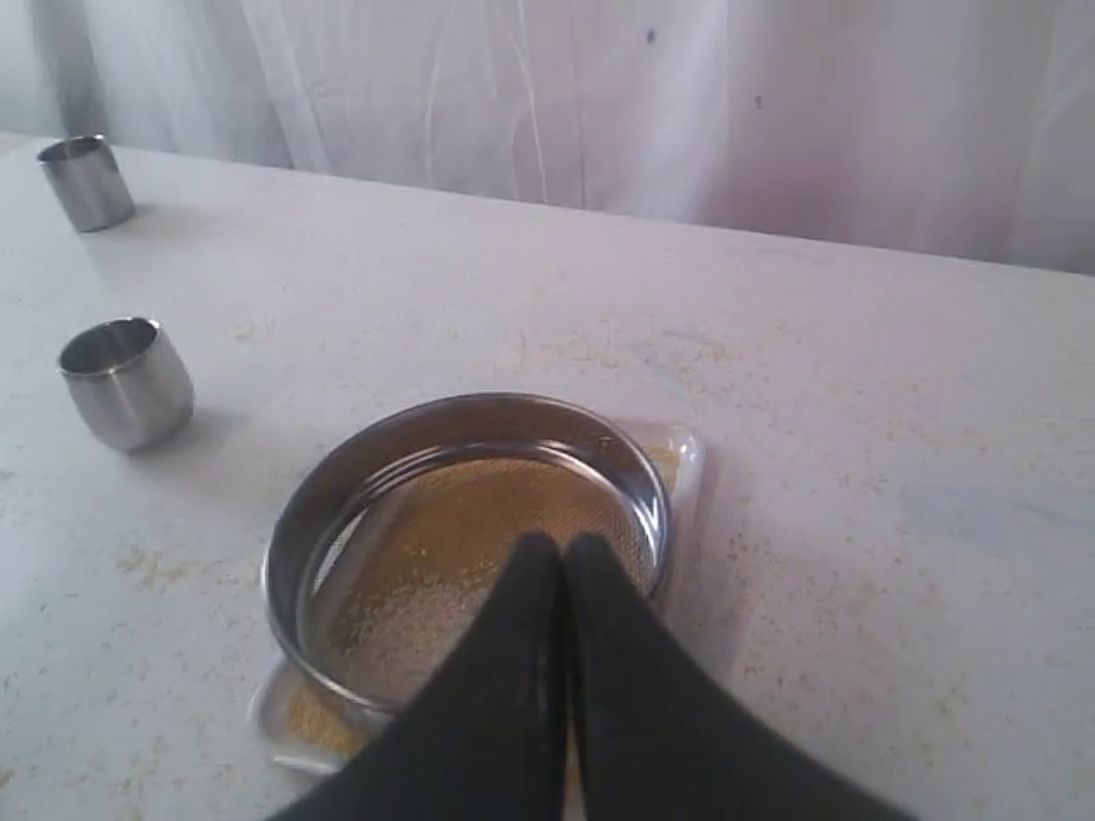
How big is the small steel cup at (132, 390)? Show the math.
Physical size ≈ 9.2 cm
Opposite edges: (100, 325), (158, 442)
Size in pixels = √((158 − 100)² + (442 − 325)²) = 131 px
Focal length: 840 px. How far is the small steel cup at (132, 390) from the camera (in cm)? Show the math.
Distance from the camera = focal length × physical size ÷ size in pixels = 840 × 9.2 ÷ 131 = 59.0 cm
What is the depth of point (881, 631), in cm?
42.0
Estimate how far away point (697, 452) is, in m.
0.526
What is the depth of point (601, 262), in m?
0.743
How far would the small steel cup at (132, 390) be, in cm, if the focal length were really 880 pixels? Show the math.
Distance from the camera = focal length × physical size ÷ size in pixels = 880 × 9.2 ÷ 131 = 61.8 cm
